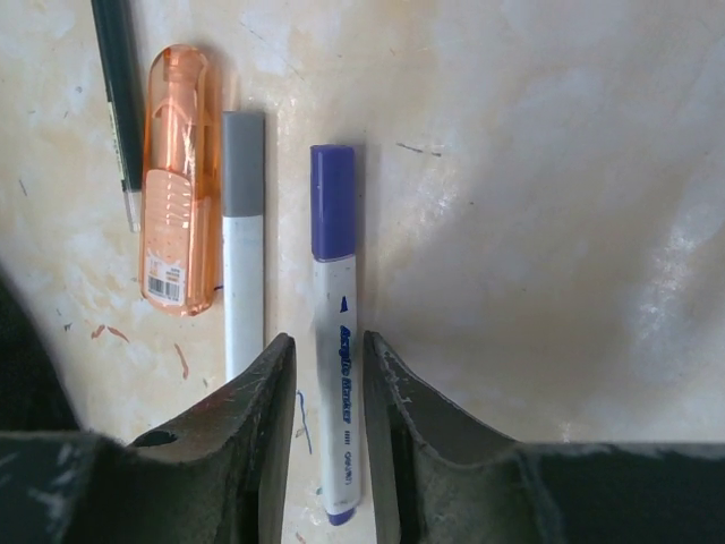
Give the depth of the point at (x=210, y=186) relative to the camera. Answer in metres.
0.152 metres.
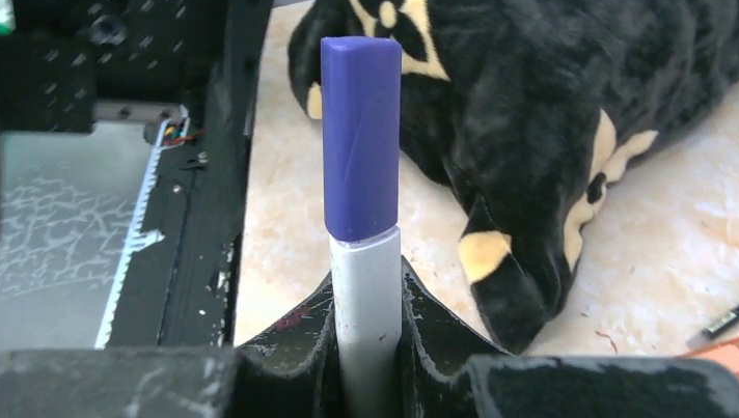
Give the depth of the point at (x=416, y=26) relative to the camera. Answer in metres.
0.367 metres.
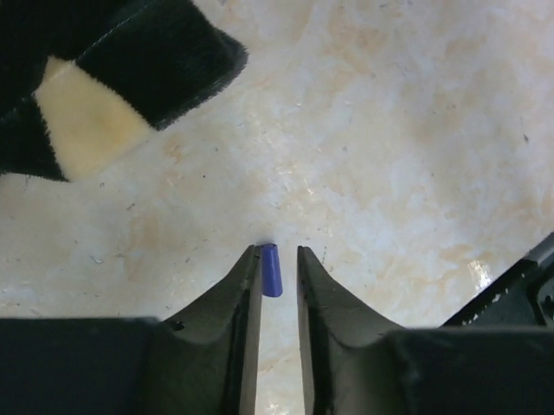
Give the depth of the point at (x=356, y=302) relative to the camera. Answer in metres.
0.092 metres.
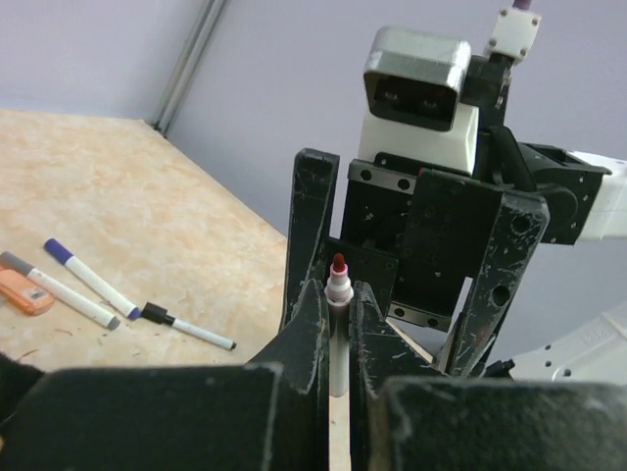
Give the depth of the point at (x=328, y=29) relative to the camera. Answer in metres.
0.747 metres.
